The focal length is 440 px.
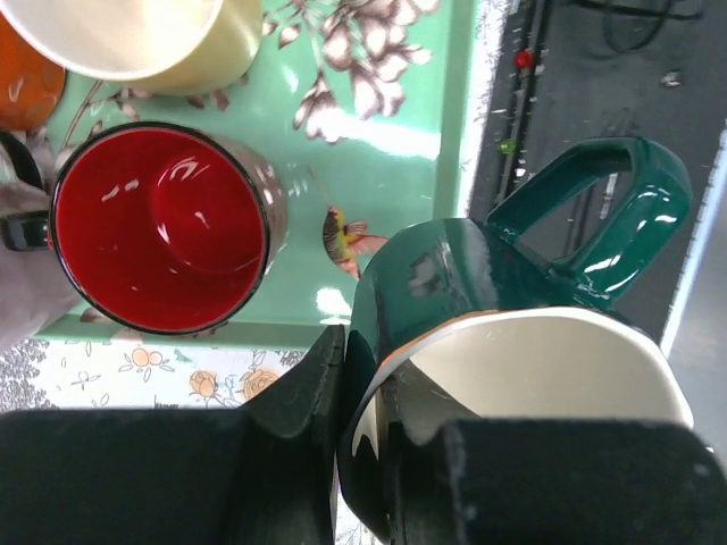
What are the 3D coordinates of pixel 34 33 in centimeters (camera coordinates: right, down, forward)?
(-10.8, -7.9, 14.3)

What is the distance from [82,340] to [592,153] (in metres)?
0.282

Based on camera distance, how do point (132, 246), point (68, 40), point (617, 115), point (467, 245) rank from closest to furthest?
point (467, 245), point (68, 40), point (132, 246), point (617, 115)

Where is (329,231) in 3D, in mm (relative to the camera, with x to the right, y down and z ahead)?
(-21, -27, 267)

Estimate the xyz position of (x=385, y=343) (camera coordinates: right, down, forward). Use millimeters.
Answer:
(4, 14, 93)

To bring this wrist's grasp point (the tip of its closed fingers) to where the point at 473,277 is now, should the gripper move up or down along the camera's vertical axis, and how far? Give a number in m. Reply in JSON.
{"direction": "up", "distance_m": 0.019}

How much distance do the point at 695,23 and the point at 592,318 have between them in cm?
25.2

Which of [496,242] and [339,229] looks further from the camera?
[339,229]

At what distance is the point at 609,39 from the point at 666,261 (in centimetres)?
14.0

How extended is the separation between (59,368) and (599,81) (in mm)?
380

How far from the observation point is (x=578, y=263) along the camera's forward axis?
9.7 centimetres

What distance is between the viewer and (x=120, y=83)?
0.154m

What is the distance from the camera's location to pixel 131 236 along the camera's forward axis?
223 mm

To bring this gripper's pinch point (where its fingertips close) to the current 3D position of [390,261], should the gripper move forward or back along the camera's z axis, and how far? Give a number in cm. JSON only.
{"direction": "back", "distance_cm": 2.4}

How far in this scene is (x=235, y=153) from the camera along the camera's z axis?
0.185 metres

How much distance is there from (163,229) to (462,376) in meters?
0.189

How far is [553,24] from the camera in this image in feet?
0.802

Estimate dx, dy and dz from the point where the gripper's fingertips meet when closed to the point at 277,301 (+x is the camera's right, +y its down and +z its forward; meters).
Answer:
(-0.053, -0.004, 0.128)

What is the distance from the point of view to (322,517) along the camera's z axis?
7.3 cm

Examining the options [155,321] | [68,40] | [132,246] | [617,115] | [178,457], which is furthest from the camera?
[617,115]

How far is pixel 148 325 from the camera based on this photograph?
0.188 meters

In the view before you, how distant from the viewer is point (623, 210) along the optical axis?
0.093 m

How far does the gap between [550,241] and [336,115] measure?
15.1 centimetres

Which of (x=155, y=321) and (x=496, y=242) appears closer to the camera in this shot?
(x=496, y=242)

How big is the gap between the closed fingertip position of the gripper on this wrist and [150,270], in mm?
130

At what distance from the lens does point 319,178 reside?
0.849 feet
